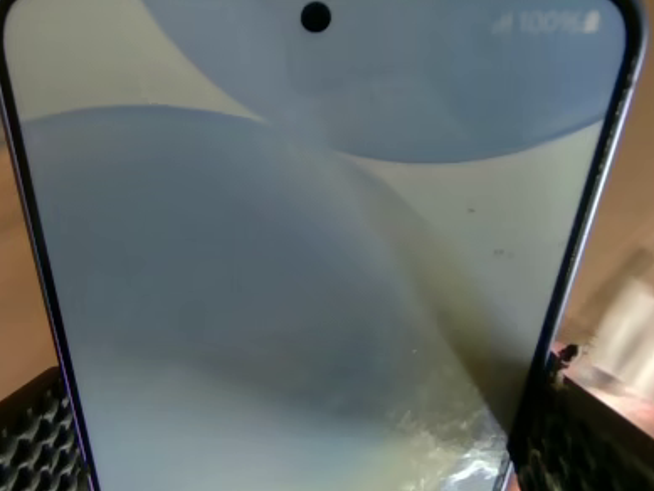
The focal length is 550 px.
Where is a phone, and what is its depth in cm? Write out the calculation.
Location: (311, 135)
Endpoints: (31, 232), (585, 232)
Apparent size = 585 - 31 = 554 px
Real size ≈ 7.5 cm
Depth = focal length · real size / apparent size = 550 · 7.5 / 554 = 7.4 cm
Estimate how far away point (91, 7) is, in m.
0.06
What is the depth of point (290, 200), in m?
0.07
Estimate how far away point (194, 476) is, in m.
0.09
